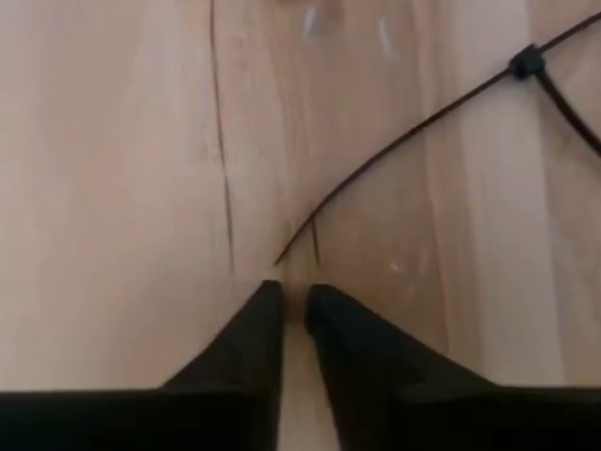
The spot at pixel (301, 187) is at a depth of 98 millimetres.
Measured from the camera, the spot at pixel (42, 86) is 99 millimetres away.
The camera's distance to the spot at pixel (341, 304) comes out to 91 millimetres.
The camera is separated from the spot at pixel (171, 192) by 98 millimetres.
